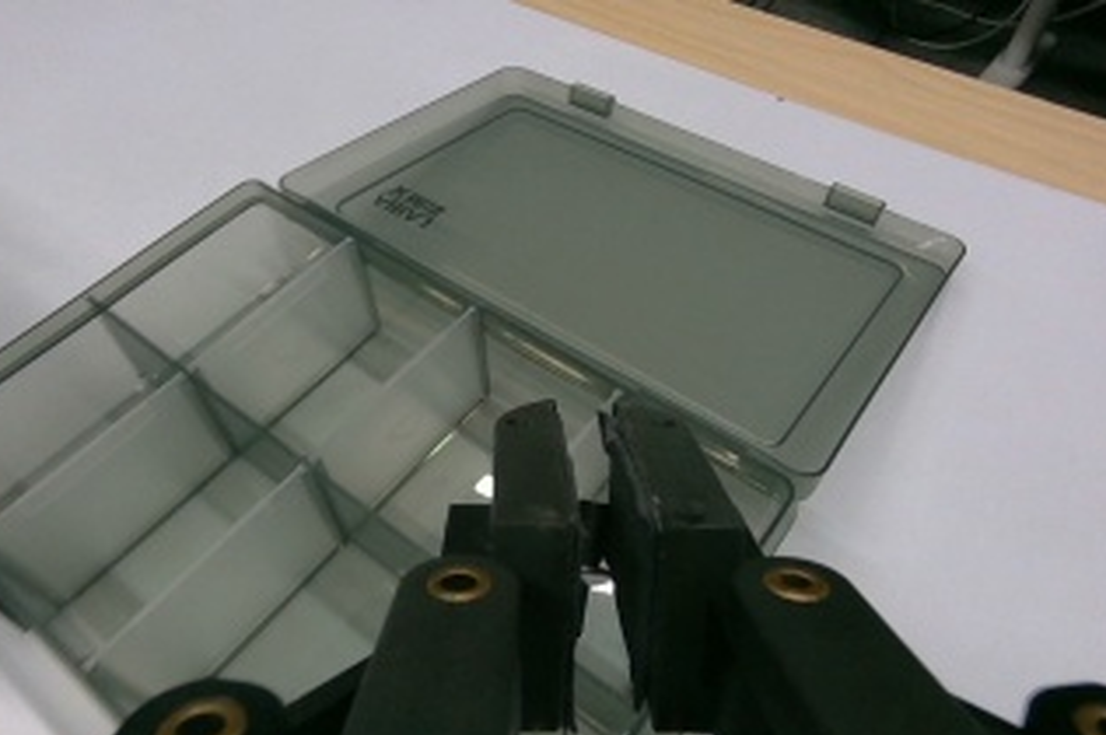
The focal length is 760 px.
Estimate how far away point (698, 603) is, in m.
0.072
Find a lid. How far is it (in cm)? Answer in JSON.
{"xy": [729, 285], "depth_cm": 26.2}
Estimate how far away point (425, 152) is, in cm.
29.6
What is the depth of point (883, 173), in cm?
30.0
